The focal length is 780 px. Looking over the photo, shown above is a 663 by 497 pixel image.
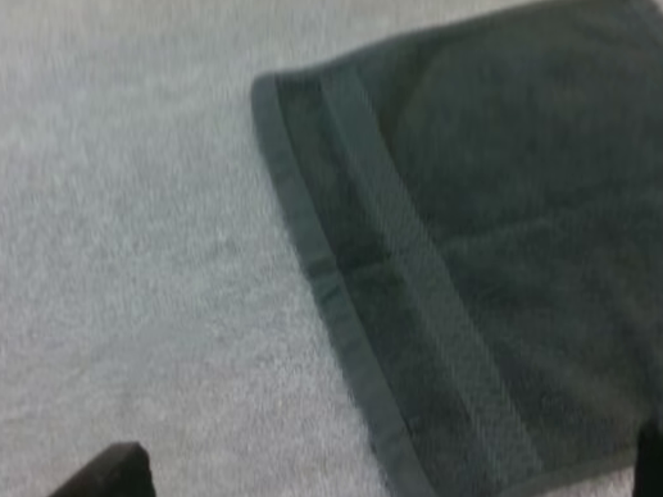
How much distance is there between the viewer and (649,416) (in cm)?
36.8

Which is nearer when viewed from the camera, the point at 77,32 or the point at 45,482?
the point at 45,482

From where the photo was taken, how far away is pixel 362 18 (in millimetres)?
479

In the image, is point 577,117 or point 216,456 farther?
point 577,117

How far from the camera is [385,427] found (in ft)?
1.184

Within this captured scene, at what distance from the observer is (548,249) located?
0.412 metres

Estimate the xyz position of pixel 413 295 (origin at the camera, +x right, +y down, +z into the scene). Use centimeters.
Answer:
(4.2, 2.4, 39.7)

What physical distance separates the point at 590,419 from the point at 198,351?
19.0 cm

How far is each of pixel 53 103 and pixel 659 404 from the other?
357 millimetres

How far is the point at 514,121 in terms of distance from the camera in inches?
17.52

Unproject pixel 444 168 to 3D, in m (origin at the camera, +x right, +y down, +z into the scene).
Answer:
(0.063, -0.044, 0.431)

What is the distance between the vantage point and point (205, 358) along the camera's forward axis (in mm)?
382

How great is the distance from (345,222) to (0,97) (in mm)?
206

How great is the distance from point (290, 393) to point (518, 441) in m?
0.109

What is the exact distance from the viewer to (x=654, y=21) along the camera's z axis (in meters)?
0.479

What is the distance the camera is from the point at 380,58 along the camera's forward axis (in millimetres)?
466

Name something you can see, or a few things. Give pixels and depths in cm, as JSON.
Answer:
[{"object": "flat towel", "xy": [516, 208], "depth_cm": 42.2}]
